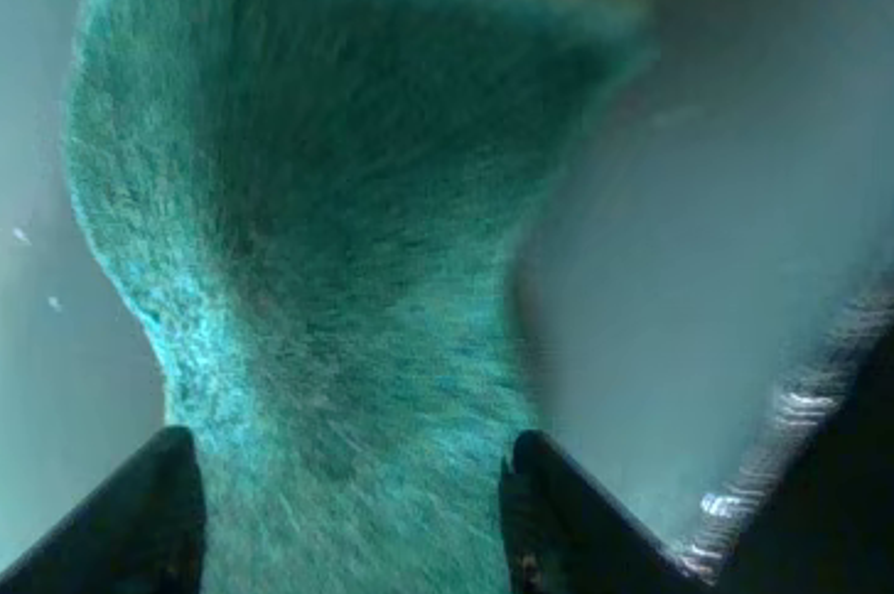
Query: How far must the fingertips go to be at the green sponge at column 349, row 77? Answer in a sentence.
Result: The Euclidean distance from the gripper fingertips to the green sponge at column 349, row 77 is 4.8 centimeters.
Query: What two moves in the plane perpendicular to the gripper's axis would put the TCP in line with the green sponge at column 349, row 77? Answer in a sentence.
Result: In the tool frame, pointing the fingers straight at the green sponge at column 349, row 77 calls for a shift of 0.1 centimeters to the right and 4.2 centimeters up.
